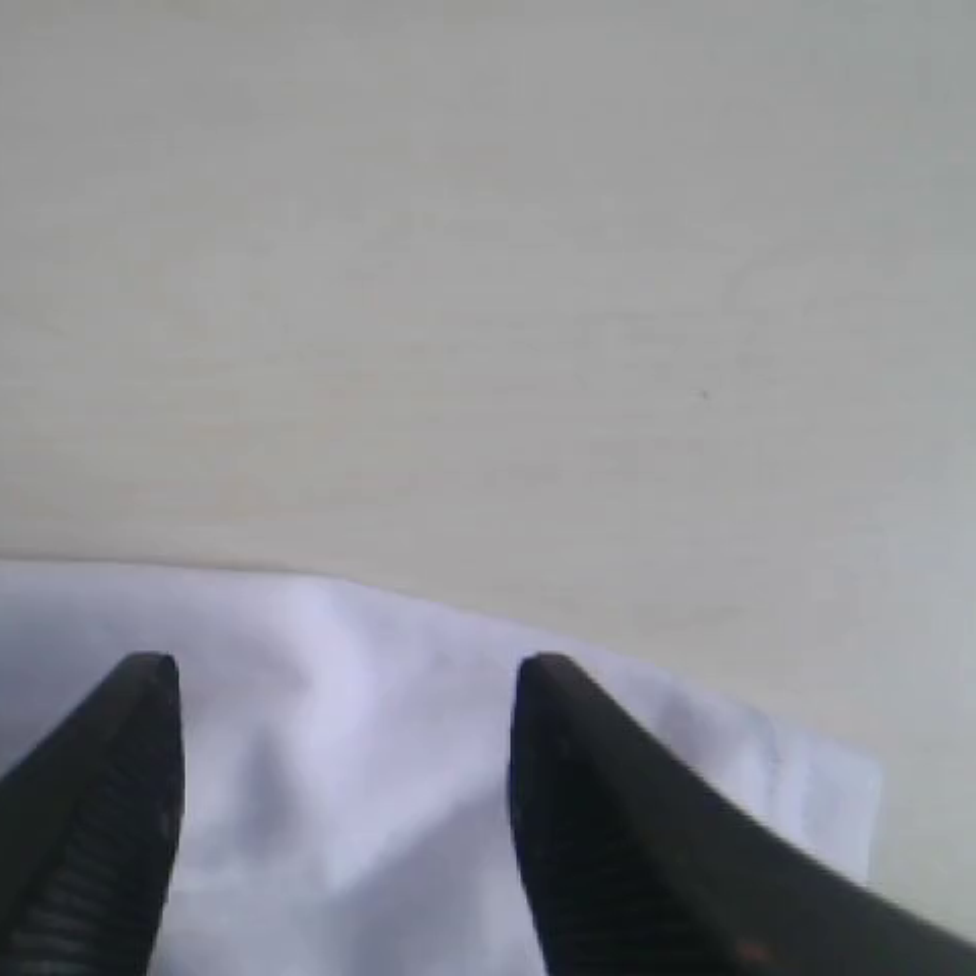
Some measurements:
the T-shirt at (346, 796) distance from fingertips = 61 millimetres
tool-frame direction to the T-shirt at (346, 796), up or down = down
